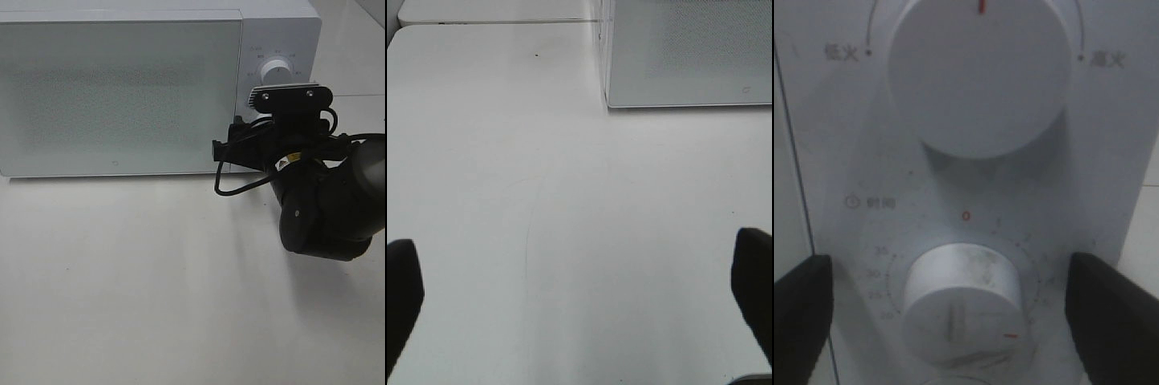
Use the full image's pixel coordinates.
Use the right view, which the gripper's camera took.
lateral offset of the timer knob at (962, 297) from the gripper fingers? Tell me briefly.

Maybe 0.003 meters to the right.

